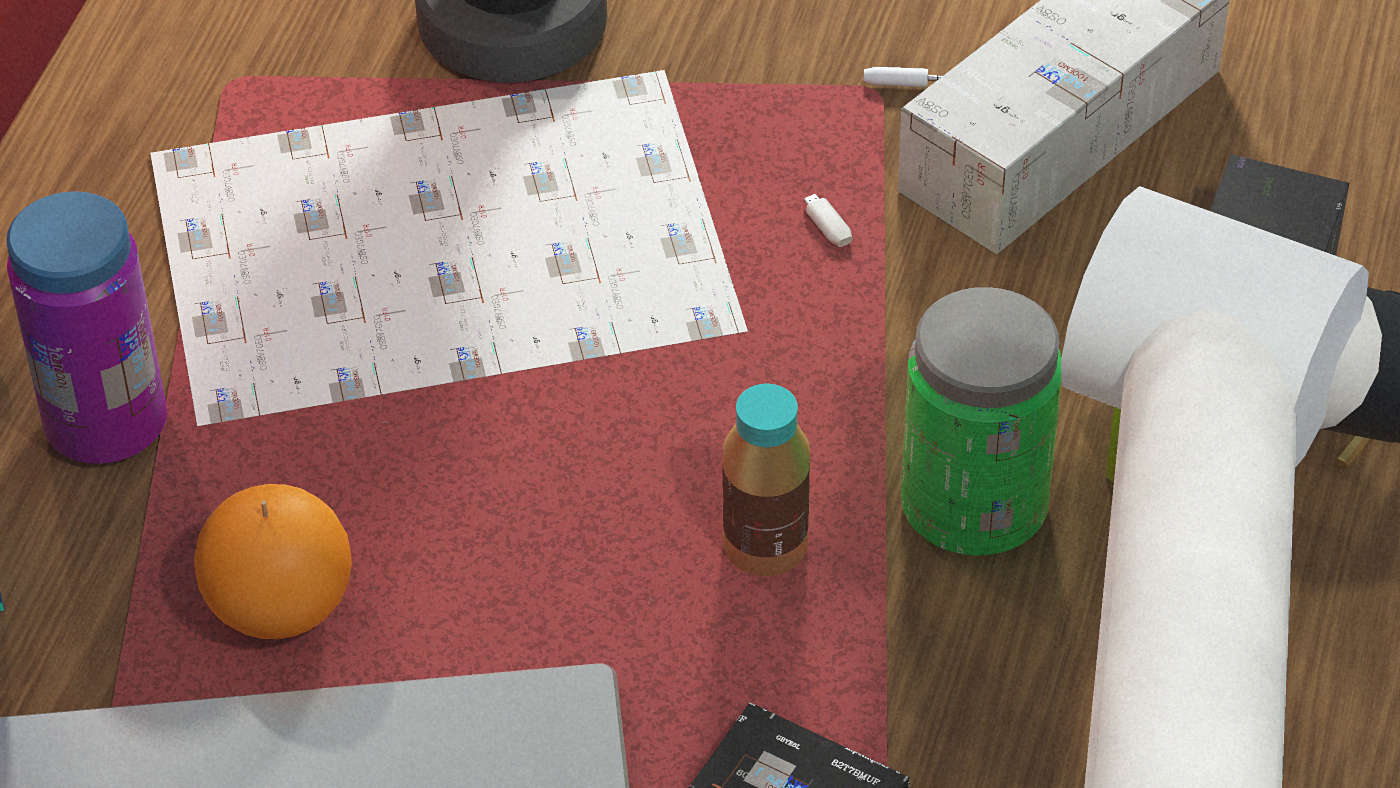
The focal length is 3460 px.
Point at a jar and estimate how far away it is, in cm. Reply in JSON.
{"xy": [981, 421], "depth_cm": 167.5}
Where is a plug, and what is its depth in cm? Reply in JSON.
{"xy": [898, 76], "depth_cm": 197.8}
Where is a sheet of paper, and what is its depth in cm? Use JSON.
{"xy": [439, 246], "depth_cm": 190.3}
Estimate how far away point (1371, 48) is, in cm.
200.6
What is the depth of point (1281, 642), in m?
1.280
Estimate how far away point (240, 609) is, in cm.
168.3
